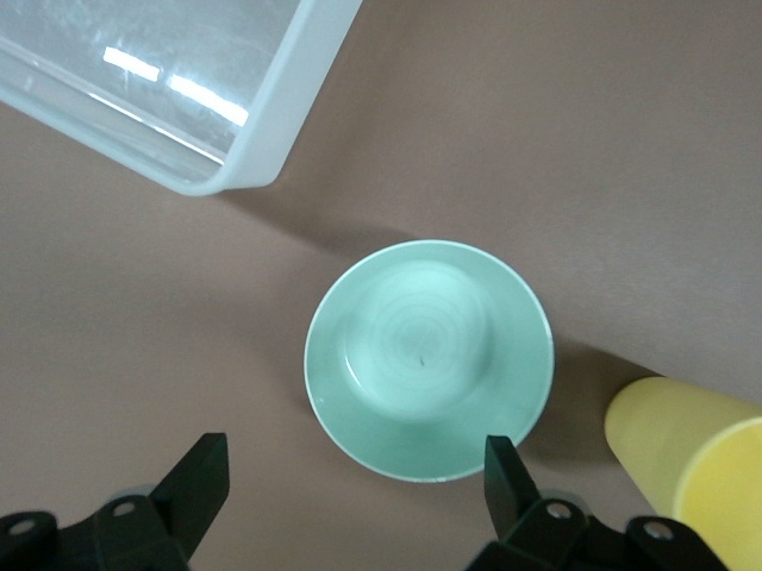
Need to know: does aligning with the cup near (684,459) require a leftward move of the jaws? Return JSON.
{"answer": false}
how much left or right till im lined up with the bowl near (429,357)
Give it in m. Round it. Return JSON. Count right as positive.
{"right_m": 0.04}
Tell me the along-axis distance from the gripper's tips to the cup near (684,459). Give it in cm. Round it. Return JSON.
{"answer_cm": 4}
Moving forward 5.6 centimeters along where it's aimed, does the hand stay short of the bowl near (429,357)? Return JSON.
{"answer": true}
